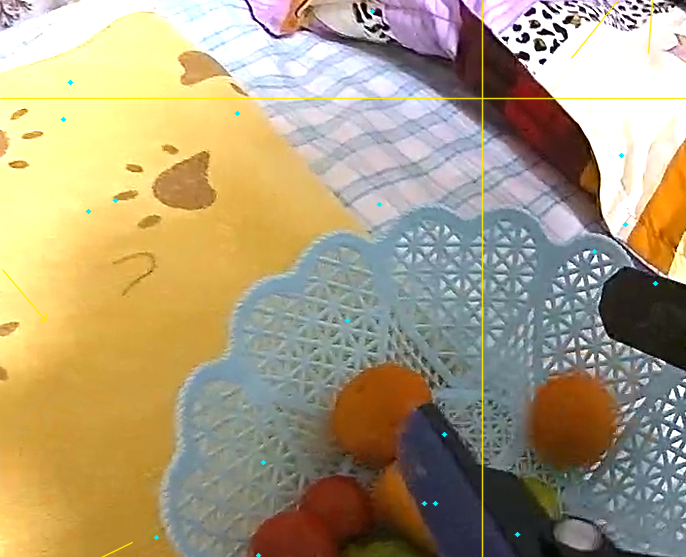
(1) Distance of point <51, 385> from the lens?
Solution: About 0.227 metres from the camera.
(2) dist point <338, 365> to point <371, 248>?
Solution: Somewhere around 0.048 metres.
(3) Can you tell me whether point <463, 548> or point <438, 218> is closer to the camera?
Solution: Point <463, 548> is nearer the lens.
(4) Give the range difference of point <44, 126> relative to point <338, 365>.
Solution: 0.103 metres farther.
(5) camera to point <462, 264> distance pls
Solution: 0.249 metres from the camera.
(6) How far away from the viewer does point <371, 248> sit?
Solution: The camera is 0.240 metres from point <371, 248>.
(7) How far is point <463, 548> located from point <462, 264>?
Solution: 0.170 metres
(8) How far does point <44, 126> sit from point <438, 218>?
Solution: Close to 0.261 metres.
